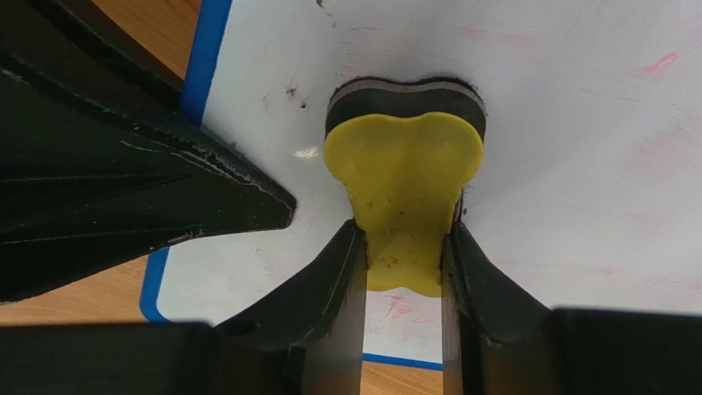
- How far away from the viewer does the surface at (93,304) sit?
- Depth: 23.9 centimetres.
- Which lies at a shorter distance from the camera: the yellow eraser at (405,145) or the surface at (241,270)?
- That's the yellow eraser at (405,145).
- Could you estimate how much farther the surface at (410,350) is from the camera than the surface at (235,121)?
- Estimated 7.9 centimetres.
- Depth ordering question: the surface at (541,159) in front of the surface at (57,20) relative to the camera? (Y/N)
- N
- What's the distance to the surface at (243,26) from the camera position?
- I'd say 10.8 centimetres.
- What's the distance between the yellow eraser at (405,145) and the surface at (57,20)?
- ~7.6 centimetres
